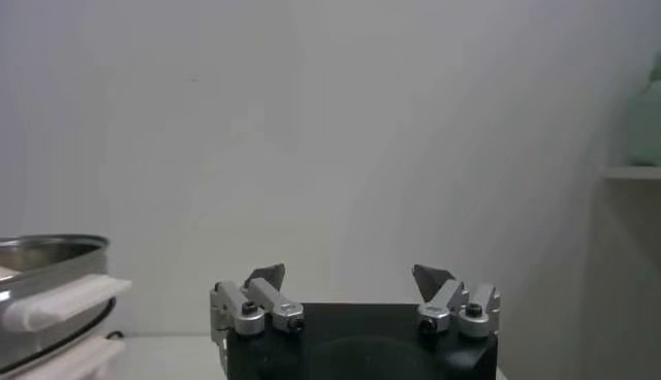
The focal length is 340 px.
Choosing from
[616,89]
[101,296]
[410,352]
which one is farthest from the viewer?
[616,89]

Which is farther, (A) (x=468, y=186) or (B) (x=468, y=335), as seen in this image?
(A) (x=468, y=186)

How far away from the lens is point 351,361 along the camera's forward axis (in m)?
0.12

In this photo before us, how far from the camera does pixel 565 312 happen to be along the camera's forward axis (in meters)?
0.62

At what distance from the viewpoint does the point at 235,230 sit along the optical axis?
0.61 m

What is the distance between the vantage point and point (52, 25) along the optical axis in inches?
23.49

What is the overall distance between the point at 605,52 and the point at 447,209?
1.210 ft

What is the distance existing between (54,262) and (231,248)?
0.25 meters

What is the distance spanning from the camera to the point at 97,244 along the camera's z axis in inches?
16.58

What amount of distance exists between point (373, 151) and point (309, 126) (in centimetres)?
12.0

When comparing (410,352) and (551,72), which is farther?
(551,72)

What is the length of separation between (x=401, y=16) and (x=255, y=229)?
0.45 m

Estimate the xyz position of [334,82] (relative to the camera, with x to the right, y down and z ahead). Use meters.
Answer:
(0.000, -0.189, 0.585)

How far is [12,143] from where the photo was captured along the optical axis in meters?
0.61

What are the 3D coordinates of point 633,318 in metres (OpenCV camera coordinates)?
(0.547, 0.232, 0.614)

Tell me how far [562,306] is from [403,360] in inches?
25.34

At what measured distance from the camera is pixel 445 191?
59.7 centimetres

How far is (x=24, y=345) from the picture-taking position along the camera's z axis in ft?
0.88

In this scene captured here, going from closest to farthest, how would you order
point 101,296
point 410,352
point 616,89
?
point 410,352 → point 101,296 → point 616,89

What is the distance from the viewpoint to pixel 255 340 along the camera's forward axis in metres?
0.14

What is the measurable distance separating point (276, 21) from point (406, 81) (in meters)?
0.25

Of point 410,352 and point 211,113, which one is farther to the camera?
point 211,113

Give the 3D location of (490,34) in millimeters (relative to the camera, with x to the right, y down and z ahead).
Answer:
(263, -265, 567)
